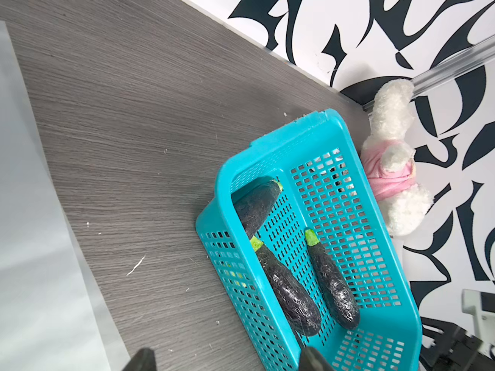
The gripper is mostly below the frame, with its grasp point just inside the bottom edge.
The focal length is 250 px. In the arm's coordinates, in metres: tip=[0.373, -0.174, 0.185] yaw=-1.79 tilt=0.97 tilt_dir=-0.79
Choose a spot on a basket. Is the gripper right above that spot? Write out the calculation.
Basket: pixel (411, 334)
Going straight down, the gripper lands at: (107, 329)
Error right in the picture ≈ 0.403 m
Error up in the picture ≈ -0.024 m
Picture right, in the arm's axes = (cos(yaw), sin(yaw)) = (cos(-1.79), sin(-1.79)) = (-0.217, -0.976)
Picture up, in the arm's axes = (-sin(yaw), cos(yaw)) = (0.976, -0.217)
Move = error right × picture right + error up × picture up = 0.403 × (-0.217, -0.976) + (-0.024) × (0.976, -0.217) = (-0.111, -0.388) m
New position = tip + move = (0.373, -0.174) + (-0.111, -0.388) = (0.262, -0.562) m
Length of the move = √((-0.111)² + (-0.388)²) = 0.404 m
Lined up (within 0.02 m)? 0.404 ≥ 0.02, so no
